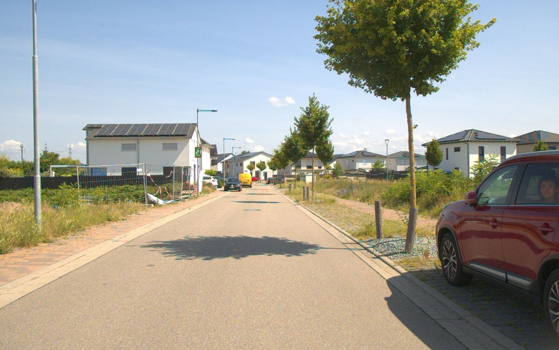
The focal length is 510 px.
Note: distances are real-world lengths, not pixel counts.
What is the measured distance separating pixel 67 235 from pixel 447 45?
914cm

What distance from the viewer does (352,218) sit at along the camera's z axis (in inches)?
687

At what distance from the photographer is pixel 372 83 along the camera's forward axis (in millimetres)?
10655

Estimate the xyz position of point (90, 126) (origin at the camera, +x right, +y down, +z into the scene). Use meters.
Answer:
(-22.23, -5.38, 60.22)

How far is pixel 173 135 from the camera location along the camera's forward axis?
188 ft

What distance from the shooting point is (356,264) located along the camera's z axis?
889 centimetres

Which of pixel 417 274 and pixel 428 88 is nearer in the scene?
pixel 417 274

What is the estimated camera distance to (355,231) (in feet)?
42.9

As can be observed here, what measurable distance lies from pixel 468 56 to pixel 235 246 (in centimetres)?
588

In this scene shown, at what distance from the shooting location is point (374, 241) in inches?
441

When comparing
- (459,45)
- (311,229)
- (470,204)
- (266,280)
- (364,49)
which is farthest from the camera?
(311,229)

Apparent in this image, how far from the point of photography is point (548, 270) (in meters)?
4.68

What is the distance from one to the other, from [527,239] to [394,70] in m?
6.27

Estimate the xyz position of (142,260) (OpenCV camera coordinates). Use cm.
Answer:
(-240, 142, 901)

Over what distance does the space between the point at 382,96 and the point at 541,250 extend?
646cm

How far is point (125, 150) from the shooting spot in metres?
56.7

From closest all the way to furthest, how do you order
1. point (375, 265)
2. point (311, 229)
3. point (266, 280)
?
point (266, 280), point (375, 265), point (311, 229)

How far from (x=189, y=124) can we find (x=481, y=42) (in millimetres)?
52284

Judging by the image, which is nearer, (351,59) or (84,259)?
(84,259)

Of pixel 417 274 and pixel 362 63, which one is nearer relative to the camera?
pixel 417 274

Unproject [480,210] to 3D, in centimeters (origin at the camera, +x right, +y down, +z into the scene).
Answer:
(239, 41, 612)

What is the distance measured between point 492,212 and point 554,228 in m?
1.25

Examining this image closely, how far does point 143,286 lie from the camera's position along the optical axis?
22.8ft
